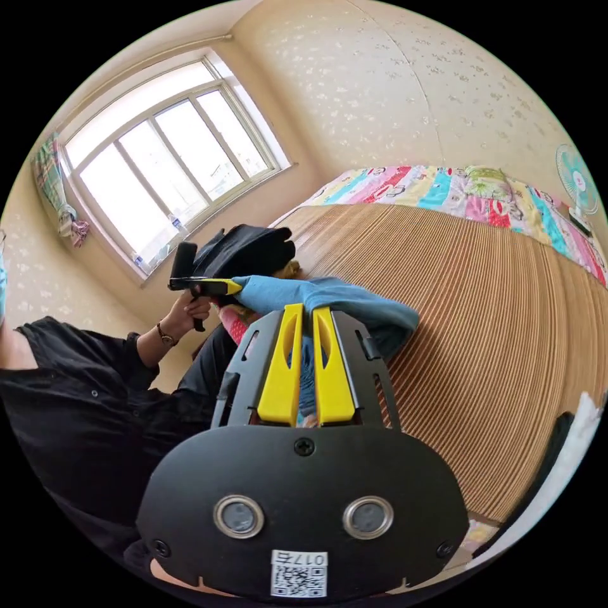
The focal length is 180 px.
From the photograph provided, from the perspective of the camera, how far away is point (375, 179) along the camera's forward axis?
1031 mm

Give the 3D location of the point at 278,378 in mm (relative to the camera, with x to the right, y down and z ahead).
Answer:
(-11, 29, 72)

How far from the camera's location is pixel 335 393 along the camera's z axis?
0.066 m

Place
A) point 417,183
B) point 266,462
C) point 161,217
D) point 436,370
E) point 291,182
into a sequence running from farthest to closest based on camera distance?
point 291,182
point 161,217
point 417,183
point 436,370
point 266,462

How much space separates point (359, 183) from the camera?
1.092 metres

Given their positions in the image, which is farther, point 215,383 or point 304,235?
point 304,235

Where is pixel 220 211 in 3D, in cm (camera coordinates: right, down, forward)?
(-77.2, -90.8, 136.9)

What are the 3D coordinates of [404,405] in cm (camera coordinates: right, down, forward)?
(18.4, 17.5, 26.9)

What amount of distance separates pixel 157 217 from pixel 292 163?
57.21 inches

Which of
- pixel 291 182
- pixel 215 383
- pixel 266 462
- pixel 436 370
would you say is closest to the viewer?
pixel 266 462

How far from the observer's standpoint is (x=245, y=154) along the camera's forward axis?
1.370 m

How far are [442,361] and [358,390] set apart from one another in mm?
339

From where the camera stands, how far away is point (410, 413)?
10.01 inches

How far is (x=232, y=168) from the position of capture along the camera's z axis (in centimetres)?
135.2

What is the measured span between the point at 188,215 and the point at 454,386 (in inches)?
78.58

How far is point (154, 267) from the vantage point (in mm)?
1210

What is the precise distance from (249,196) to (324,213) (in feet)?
3.177

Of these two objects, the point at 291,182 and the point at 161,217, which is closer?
the point at 161,217

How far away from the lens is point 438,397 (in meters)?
0.246

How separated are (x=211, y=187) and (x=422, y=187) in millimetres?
1735

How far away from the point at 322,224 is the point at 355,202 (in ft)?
0.842

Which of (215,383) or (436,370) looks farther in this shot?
(215,383)

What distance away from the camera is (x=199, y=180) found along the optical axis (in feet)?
4.027
